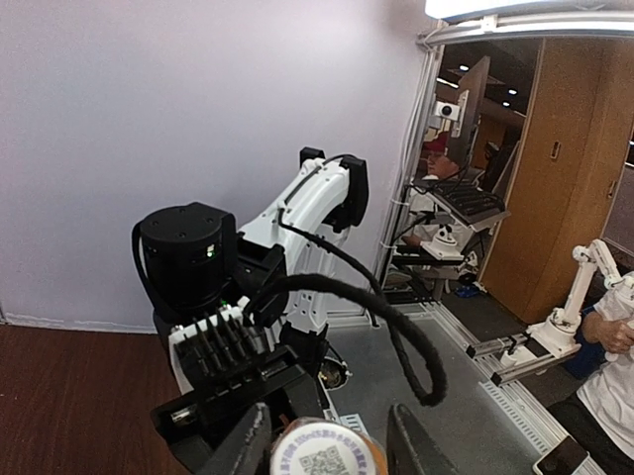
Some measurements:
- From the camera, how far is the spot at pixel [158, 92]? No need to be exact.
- 0.54m
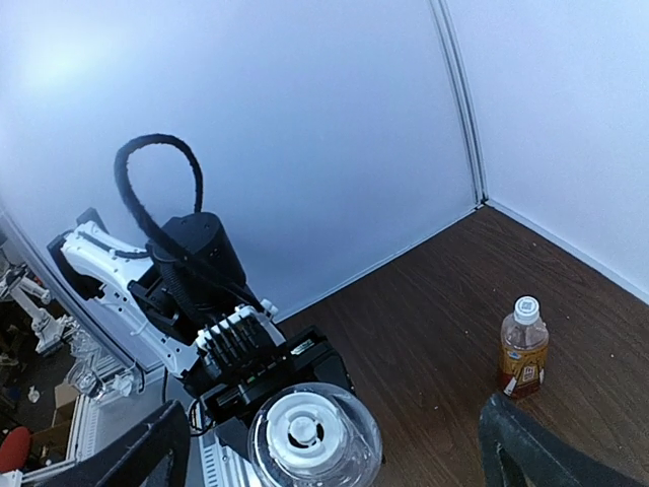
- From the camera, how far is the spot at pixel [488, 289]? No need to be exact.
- 0.62m
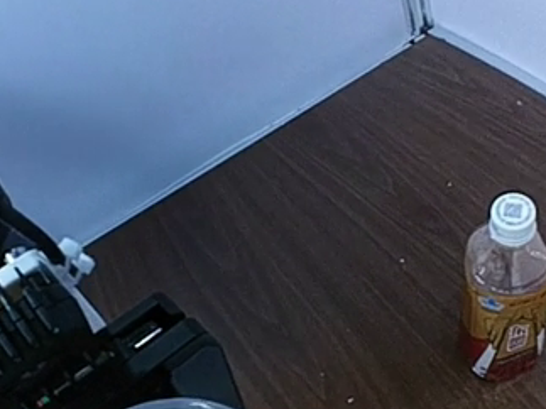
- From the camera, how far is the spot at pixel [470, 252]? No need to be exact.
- 0.38m
